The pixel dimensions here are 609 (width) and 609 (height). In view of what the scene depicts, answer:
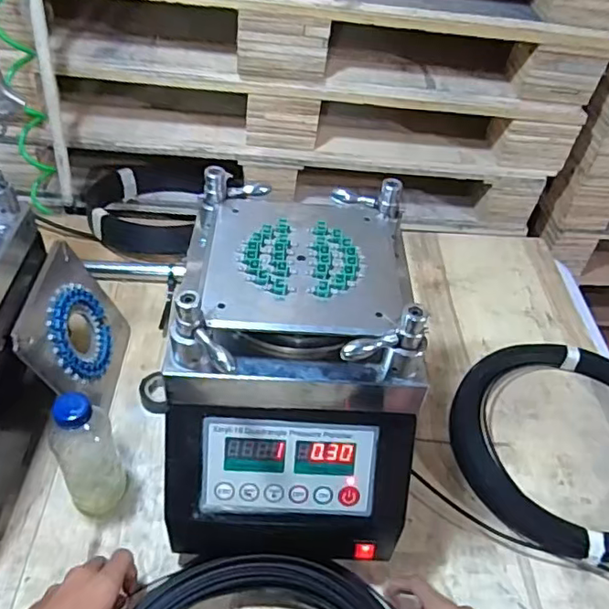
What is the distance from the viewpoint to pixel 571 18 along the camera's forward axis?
855 millimetres

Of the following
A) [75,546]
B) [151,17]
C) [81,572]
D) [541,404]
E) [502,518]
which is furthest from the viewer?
[151,17]

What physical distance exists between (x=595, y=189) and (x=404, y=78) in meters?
0.415

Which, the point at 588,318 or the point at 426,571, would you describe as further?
the point at 588,318

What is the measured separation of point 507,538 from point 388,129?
2.626 feet

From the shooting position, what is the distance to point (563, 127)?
974mm

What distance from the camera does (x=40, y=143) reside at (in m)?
0.977

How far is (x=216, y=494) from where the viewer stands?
509 millimetres

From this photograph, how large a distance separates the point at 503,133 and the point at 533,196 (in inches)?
5.44

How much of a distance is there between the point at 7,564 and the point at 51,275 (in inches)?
12.02

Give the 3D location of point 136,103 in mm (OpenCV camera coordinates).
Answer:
(-314, -376, 1073)

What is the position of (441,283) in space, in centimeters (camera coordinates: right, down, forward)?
(21.7, -3.3, 90.9)

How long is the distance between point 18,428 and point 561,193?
100.2cm

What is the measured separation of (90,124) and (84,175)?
0.515 feet

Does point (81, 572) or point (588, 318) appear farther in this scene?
point (588, 318)

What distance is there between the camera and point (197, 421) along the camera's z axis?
49.4 centimetres

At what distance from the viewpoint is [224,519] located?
1.691 ft

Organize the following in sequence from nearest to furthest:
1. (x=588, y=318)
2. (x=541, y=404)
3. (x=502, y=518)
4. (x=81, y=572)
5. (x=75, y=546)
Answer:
(x=81, y=572) < (x=75, y=546) < (x=502, y=518) < (x=541, y=404) < (x=588, y=318)

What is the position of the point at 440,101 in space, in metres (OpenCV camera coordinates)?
(0.218, -0.325, 0.921)

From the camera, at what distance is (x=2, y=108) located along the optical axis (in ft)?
1.969

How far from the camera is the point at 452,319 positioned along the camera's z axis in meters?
0.858

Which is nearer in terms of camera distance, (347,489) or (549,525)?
(347,489)

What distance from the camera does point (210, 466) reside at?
0.505m
